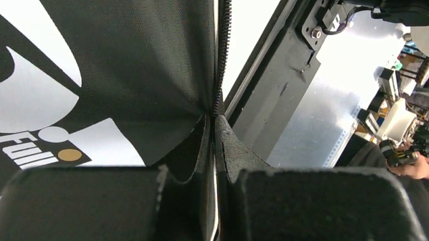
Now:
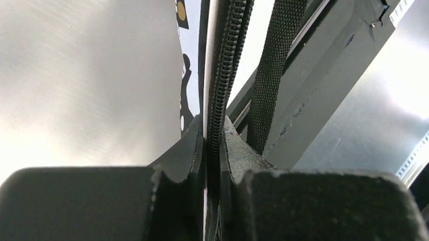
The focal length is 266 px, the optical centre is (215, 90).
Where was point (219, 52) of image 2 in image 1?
moved
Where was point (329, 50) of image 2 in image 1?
[265, 104]
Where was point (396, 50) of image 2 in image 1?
[322, 79]
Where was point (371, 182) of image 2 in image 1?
on the gripper
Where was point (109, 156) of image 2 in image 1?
out of view
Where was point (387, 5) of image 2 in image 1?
[313, 50]
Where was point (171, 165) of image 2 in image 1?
on the gripper
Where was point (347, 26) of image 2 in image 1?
[280, 79]
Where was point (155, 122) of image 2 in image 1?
hidden
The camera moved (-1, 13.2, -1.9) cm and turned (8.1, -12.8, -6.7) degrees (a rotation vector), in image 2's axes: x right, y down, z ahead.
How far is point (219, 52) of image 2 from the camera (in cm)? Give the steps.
Same point in image 1: it moved, so can't triangulate
Depth by eye ≈ 9.0 cm
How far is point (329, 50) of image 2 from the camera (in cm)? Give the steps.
Same point in image 1: (265, 104)
Lens distortion: small
Without the rotation = (265, 104) rotated by (-8.1, 12.8, 6.7) degrees = (327, 155)
Disparity in y = 155 - 50 = 105 px
Pixels from centre = 155 - 90 = 65 px
Depth = (focal length * move down - pixels from centre * move ahead) / disparity = (266 * 13.2 - 65 * (-1.9)) / 105 = (3511.2 - (-123.5)) / 105 = 3634.7 / 105 = 34.6 cm
